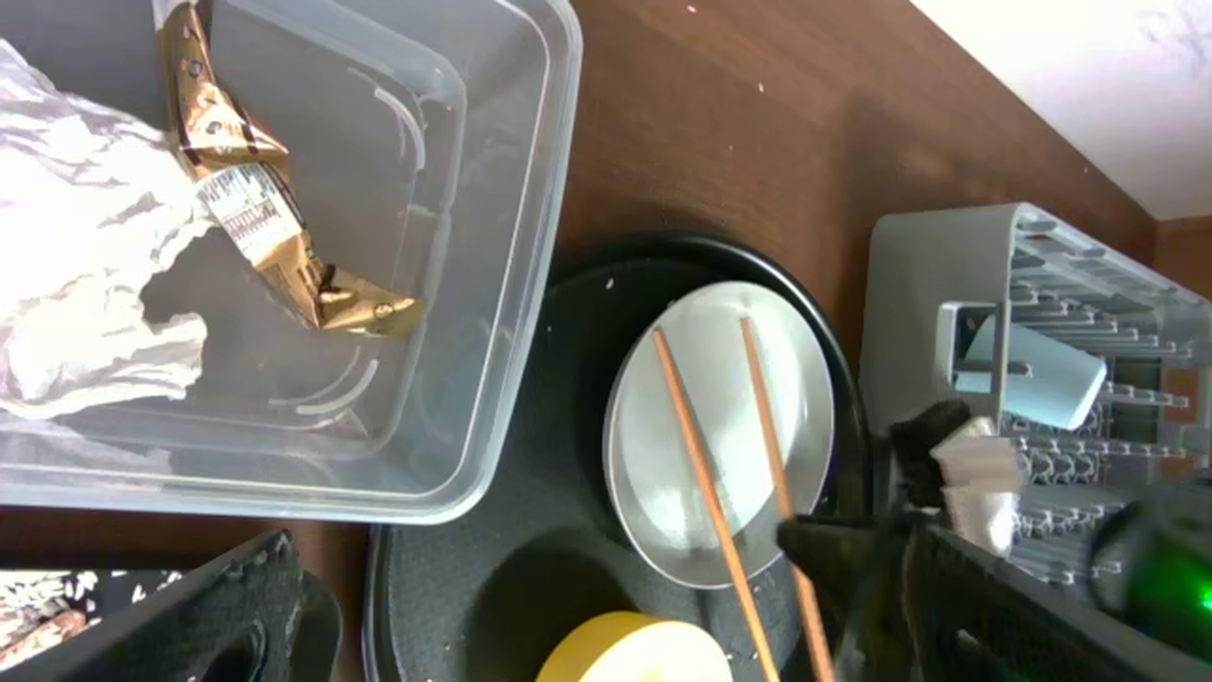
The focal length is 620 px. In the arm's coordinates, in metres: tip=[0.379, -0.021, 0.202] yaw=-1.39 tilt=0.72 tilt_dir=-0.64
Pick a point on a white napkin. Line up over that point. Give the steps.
White napkin: pixel (99, 216)
Going straight down, the gripper lands at: (349, 420)
Error right in the picture ≈ -0.084 m
Error up in the picture ≈ 0.075 m
Picture right, in the arm's axes = (cos(yaw), sin(yaw)) = (cos(-1.39), sin(-1.39)) = (0.180, -0.984)
Picture up, in the arm's axes = (-sin(yaw), cos(yaw)) = (0.984, 0.180)
Move = error right × picture right + error up × picture up = -0.084 × (0.180, -0.984) + 0.075 × (0.984, 0.180) = (0.059, 0.096) m
New position = tip + move = (0.379, -0.021) + (0.059, 0.096) = (0.438, 0.075) m
Distance to move = √(0.059² + 0.096²) = 0.113 m
Lined up to begin with (within 0.02 m)? 0.113 ≥ 0.02, so no
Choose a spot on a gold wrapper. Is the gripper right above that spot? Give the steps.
Gold wrapper: pixel (233, 152)
Going straight down, the gripper lands at: (349, 420)
Error right in the picture ≈ -0.047 m
Error up in the picture ≈ 0.101 m
Picture right, in the arm's axes = (cos(yaw), sin(yaw)) = (cos(-1.39), sin(-1.39)) = (0.180, -0.984)
Picture up, in the arm's axes = (-sin(yaw), cos(yaw)) = (0.984, 0.180)
Move = error right × picture right + error up × picture up = -0.047 × (0.180, -0.984) + 0.101 × (0.984, 0.180) = (0.091, 0.064) m
New position = tip + move = (0.379, -0.021) + (0.091, 0.064) = (0.470, 0.043) m
Distance to move = √(0.091² + 0.064²) = 0.111 m
Lined up (within 0.02 m)? 0.111 ≥ 0.02, so no
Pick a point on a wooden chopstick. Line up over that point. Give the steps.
Wooden chopstick: pixel (663, 343)
Going straight down, the gripper lands at: (349, 420)
Error right in the picture ≈ 0.174 m
Error up in the picture ≈ 0.035 m
Picture right, in the arm's axes = (cos(yaw), sin(yaw)) = (cos(-1.39), sin(-1.39)) = (0.180, -0.984)
Picture up, in the arm's axes = (-sin(yaw), cos(yaw)) = (0.984, 0.180)
Move = error right × picture right + error up × picture up = 0.174 × (0.180, -0.984) + 0.035 × (0.984, 0.180) = (0.066, -0.165) m
New position = tip + move = (0.379, -0.021) + (0.066, -0.165) = (0.445, -0.186) m
Distance to move = √(0.066² + (-0.165)²) = 0.178 m
Lined up to begin with (within 0.02 m)? 0.178 ≥ 0.02, so no
